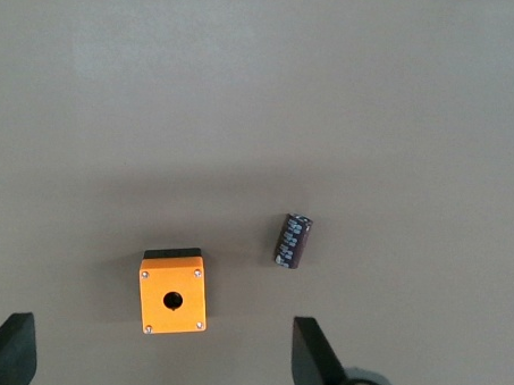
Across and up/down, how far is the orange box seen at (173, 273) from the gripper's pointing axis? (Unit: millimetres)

left: 13, then down: 96

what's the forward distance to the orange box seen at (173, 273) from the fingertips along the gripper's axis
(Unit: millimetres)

318

